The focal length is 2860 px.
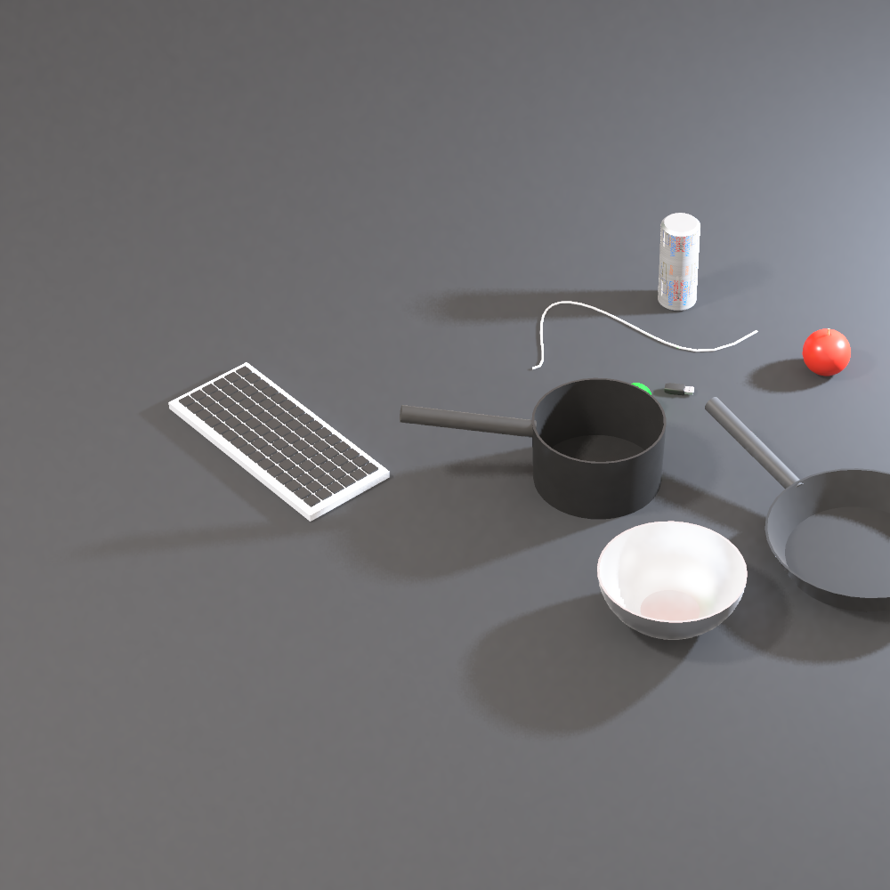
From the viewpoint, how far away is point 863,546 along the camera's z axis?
3.556m

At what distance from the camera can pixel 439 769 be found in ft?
10.761

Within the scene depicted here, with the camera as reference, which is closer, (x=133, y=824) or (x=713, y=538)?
(x=133, y=824)

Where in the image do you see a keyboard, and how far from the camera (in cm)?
(279, 440), 370.8 cm

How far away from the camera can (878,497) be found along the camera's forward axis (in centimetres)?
360.6

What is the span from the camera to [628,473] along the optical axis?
3566mm

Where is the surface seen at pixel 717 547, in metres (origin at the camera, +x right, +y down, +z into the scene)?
(0.333, 0.125, 3.485)

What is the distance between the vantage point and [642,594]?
3491 mm

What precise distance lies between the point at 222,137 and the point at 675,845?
153.8cm

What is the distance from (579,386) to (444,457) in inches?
7.83

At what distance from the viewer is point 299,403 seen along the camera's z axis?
377.1 centimetres

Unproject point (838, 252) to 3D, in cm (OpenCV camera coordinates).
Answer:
(55.7, -27.2, 403.6)

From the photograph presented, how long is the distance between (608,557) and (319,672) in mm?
379

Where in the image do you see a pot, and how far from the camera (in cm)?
(581, 444), 371.4 cm

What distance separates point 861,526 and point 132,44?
5.047 ft

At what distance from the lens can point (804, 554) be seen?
3.547 m

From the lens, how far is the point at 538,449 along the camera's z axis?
3.595m

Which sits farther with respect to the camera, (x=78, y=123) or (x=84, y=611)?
(x=78, y=123)
